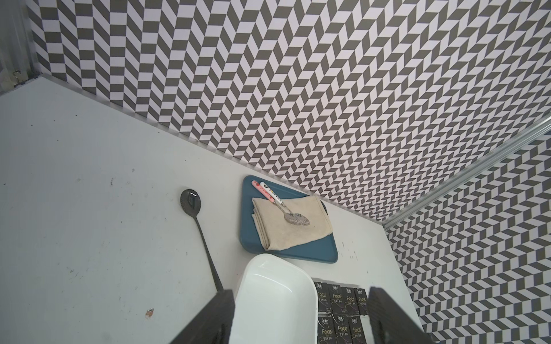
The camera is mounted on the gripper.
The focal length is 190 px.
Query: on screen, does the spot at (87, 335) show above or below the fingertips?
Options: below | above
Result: below
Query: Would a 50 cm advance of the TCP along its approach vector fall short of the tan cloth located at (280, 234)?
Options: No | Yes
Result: No
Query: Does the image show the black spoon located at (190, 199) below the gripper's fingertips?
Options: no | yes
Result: no
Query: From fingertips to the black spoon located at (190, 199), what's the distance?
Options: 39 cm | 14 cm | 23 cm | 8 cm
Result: 39 cm
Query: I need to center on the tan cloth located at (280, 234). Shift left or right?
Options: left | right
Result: left
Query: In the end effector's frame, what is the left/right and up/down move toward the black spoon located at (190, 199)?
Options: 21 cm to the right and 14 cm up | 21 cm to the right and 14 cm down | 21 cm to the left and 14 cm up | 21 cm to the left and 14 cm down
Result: 21 cm to the left and 14 cm down
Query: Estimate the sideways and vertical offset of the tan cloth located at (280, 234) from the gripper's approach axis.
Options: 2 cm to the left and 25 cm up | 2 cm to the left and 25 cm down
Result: 2 cm to the left and 25 cm down
